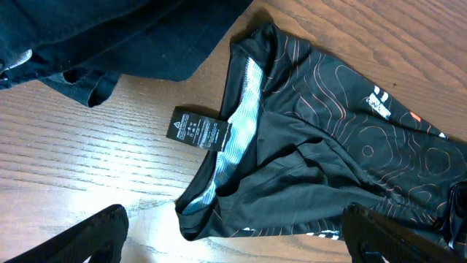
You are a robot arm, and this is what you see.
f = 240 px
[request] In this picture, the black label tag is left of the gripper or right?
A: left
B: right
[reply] A
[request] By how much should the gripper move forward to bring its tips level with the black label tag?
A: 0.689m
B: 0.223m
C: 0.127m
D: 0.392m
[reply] C
